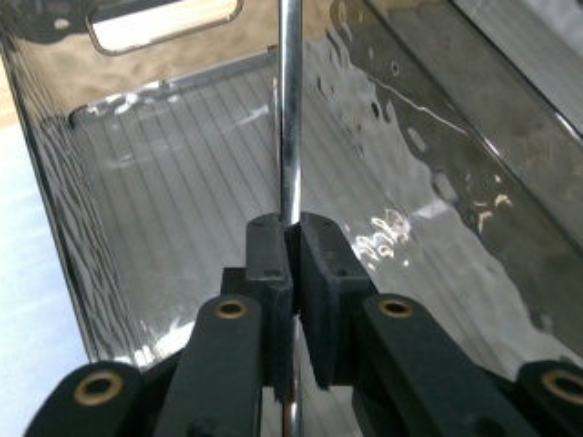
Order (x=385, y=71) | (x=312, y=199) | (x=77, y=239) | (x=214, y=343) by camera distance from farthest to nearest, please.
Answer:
(x=312, y=199)
(x=385, y=71)
(x=77, y=239)
(x=214, y=343)

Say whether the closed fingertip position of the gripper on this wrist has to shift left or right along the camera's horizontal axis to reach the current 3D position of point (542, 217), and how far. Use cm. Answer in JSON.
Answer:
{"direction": "right", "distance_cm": 8.6}

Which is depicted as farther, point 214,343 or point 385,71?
point 385,71

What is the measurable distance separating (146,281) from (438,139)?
0.484 ft

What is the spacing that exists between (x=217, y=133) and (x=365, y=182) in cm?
8.9

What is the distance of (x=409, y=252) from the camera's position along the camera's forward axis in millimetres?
209

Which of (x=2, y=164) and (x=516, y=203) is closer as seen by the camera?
(x=516, y=203)

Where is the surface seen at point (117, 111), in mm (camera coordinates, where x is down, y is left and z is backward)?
(-64, 105, -227)

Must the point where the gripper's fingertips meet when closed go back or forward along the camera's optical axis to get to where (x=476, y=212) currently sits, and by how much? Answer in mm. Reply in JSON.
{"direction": "forward", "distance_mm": 56}

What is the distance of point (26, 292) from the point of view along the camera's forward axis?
0.581 feet

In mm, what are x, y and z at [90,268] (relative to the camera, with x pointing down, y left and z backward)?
(18, 72, -135)

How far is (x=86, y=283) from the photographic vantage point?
0.121 metres

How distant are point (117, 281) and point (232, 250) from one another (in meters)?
0.057

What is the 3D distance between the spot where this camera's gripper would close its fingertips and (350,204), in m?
0.110

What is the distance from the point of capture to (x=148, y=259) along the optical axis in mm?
191

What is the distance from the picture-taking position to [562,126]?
6.31 inches

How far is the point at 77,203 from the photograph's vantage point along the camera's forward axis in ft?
0.521

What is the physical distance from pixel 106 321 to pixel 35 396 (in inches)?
2.82

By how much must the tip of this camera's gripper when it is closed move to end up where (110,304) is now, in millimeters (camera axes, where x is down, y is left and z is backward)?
(26, 68, -30)

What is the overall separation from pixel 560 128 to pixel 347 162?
0.099 m

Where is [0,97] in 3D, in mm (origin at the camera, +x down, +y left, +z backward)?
(-75, 179, -226)

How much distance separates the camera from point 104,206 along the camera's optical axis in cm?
20.0

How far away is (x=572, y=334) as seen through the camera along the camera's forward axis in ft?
0.495

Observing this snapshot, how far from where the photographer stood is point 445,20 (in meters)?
0.190

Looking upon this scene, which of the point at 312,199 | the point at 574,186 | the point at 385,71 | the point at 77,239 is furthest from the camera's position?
the point at 312,199

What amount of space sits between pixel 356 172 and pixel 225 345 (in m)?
0.178
